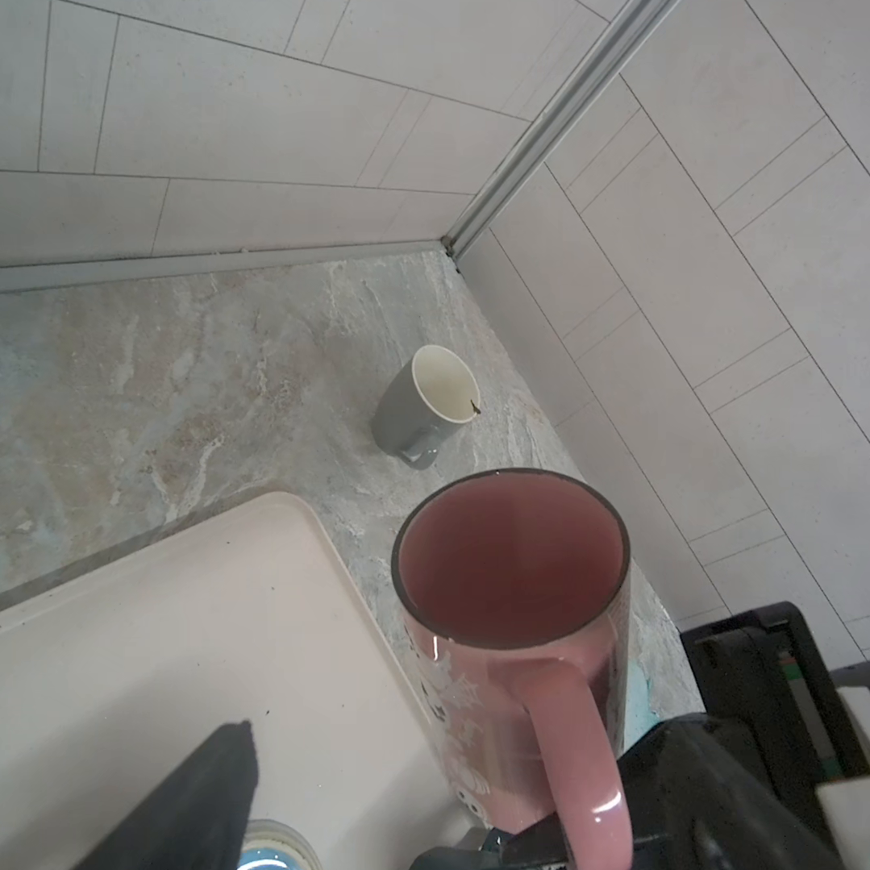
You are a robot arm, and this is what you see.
(1) how much do we shift the wrist sideways to center the fingers on the grey mug
(Unit: cm) Format: JSON Count left as positive.
Solution: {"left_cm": 2.3}
(2) Along the gripper's pointing direction, would the grey mug lie beyond a 80 cm advance? Format: JSON
Solution: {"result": false}
